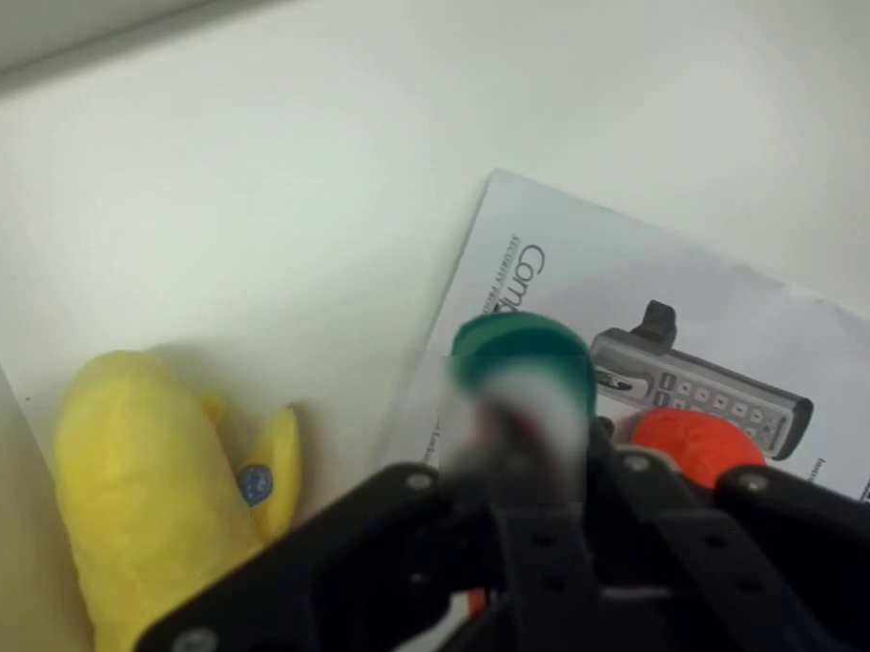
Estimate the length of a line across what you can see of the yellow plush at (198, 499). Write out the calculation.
Real size ≈ 7.1 cm
Opposite edges: (67, 533), (301, 473)
Size in pixels = √((301 - 67)² + (533 - 473)²) = 242 px
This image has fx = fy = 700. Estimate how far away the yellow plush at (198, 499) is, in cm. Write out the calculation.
Distance = focal length × real size / size in pixels = 700 × 7.1 / 242 = 20.5 cm
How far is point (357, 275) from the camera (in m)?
0.251
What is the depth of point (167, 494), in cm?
19.6
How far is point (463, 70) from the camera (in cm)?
24.7
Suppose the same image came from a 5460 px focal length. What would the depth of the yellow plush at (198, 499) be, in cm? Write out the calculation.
Distance = focal length × real size / size in pixels = 5460 × 7.1 / 242 = 160.2 cm
